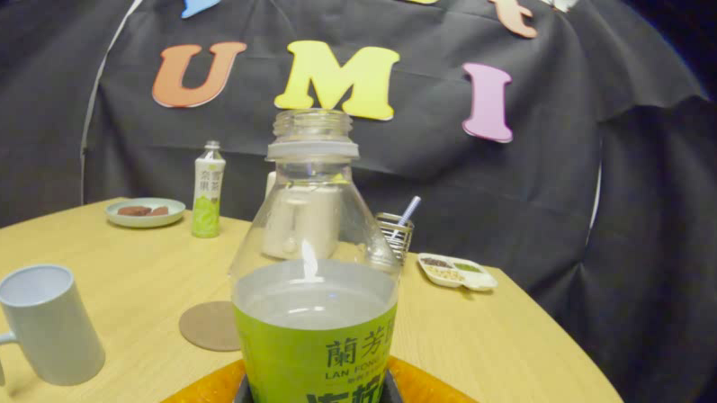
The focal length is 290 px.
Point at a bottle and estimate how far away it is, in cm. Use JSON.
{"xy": [317, 265], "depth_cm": 9.1}
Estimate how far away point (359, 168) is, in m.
0.728
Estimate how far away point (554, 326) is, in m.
0.346
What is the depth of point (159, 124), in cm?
73.4
